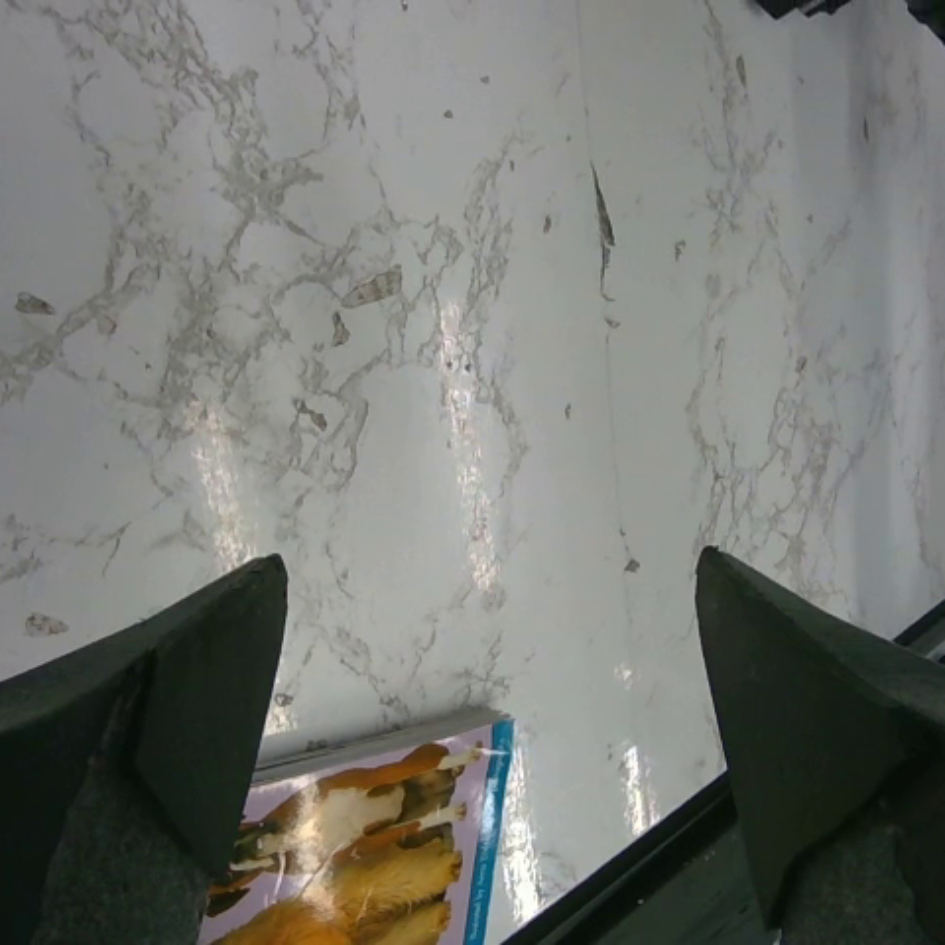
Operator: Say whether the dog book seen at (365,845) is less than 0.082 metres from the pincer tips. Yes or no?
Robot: No
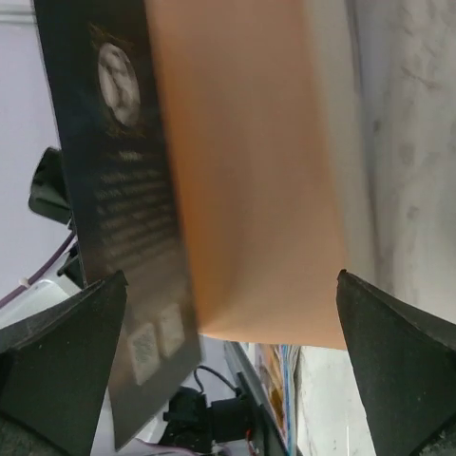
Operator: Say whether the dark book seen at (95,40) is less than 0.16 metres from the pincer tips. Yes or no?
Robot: Yes
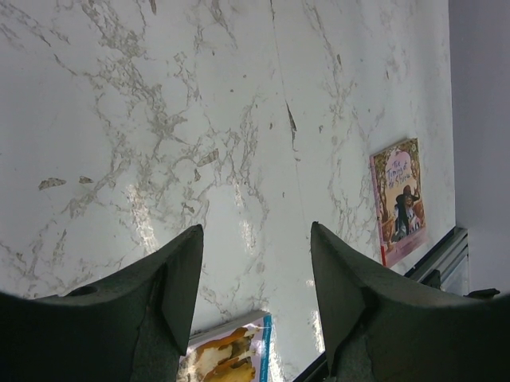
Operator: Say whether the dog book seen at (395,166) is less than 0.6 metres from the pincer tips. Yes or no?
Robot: Yes
